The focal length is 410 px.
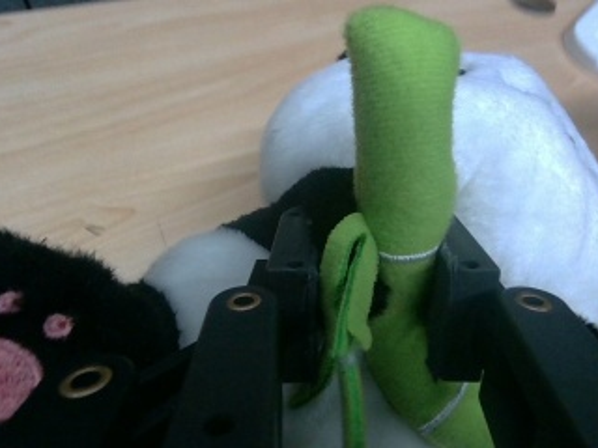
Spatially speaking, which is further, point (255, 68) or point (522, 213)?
point (255, 68)

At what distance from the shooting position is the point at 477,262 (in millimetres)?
78

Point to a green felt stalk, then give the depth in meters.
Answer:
(404, 140), 0.073 meters

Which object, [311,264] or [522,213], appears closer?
[311,264]

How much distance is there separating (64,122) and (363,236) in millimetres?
242

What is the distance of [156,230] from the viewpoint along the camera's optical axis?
0.22 metres

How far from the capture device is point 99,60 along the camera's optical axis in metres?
0.29

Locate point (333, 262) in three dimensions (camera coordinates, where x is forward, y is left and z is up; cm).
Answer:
(8.2, -0.7, -0.8)

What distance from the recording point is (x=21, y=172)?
0.773 ft

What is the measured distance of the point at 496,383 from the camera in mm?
70

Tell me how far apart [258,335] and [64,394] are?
27 mm

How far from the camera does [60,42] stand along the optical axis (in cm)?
29.4

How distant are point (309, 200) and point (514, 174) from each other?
64 millimetres

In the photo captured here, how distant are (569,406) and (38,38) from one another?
14.25 inches

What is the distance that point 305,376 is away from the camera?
8.0cm

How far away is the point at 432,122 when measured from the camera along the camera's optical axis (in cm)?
7.2

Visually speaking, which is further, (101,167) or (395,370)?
(101,167)

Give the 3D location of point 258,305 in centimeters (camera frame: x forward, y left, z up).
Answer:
(7.2, 0.7, -1.4)
